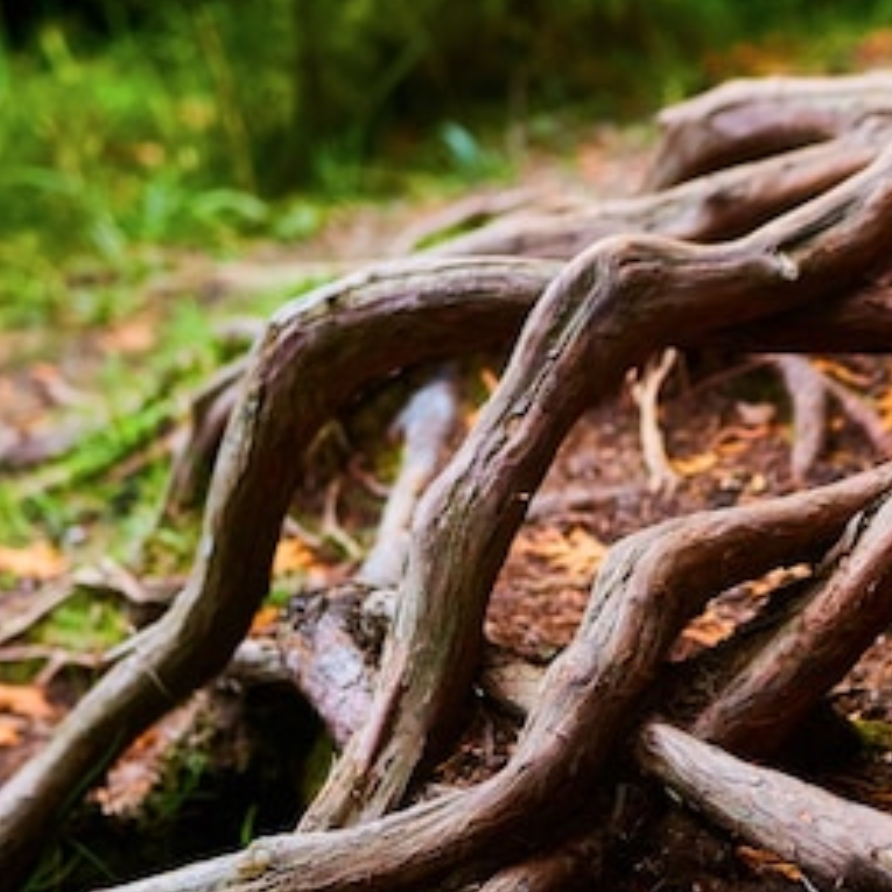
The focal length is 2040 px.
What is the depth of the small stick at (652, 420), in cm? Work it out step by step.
Edges: (657, 355), (656, 493)
Real span ≈ 32.3 cm
Span in the image = √((657 − 656)² + (493 − 355)²) = 138 px
Distance from the camera = focal length × real span / span in the image = 2040 × 32.3 / 138 = 477.5 cm
